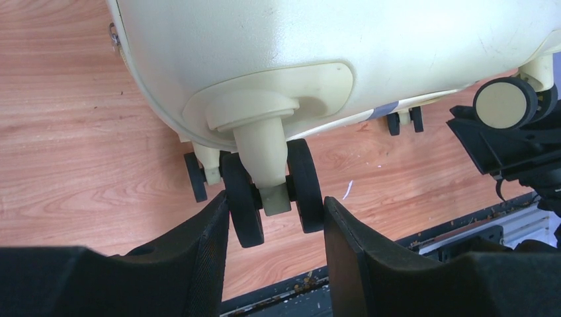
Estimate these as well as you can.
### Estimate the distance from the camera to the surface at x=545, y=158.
31.7 cm

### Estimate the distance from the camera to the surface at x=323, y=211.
13.3 cm

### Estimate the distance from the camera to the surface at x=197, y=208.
35.4 cm

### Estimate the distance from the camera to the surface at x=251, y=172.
12.7 cm

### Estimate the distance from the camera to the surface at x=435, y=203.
53.7 cm

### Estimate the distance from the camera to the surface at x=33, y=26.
27.5 cm

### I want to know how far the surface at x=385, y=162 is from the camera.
47.6 cm

